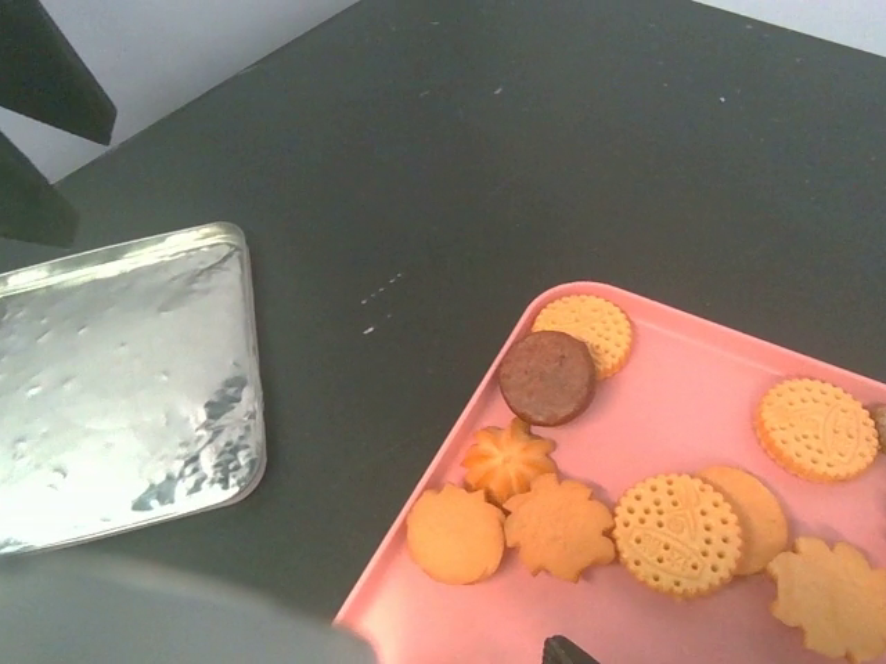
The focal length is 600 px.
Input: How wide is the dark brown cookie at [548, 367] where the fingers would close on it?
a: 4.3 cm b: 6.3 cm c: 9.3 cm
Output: a
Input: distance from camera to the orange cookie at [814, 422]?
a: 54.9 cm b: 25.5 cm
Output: b
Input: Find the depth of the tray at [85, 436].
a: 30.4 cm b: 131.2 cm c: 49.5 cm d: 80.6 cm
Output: a
